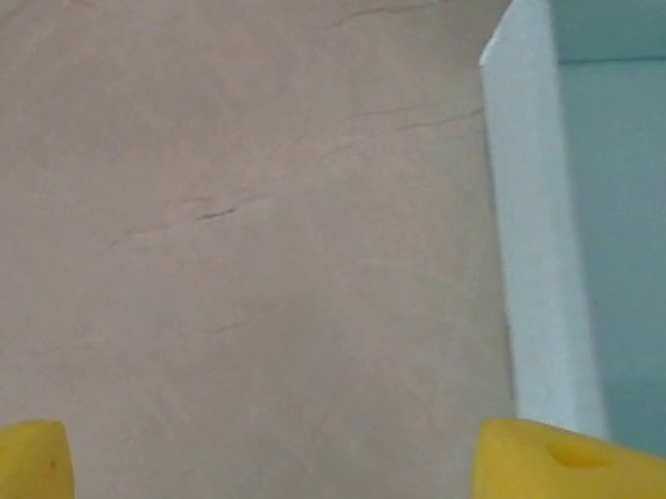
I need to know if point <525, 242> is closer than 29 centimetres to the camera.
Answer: Yes.
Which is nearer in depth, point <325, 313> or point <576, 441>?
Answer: Closer: point <576, 441>
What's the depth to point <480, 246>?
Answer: That's 19.1 centimetres.
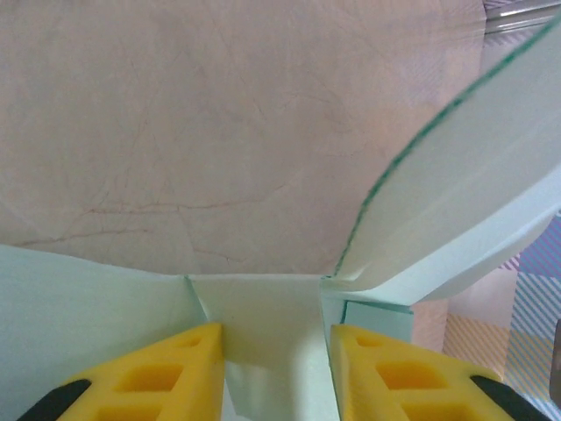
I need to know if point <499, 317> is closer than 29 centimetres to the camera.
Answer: No.
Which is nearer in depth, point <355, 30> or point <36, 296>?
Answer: Closer: point <36, 296>
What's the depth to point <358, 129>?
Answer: That's 21.7 centimetres.
